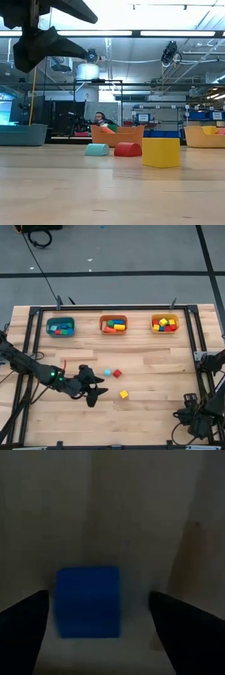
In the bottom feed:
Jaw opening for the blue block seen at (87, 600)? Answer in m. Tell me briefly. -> It's about 0.031m across.
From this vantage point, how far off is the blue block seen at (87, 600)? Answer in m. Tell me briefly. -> Roughly 0.094m from the viewpoint.
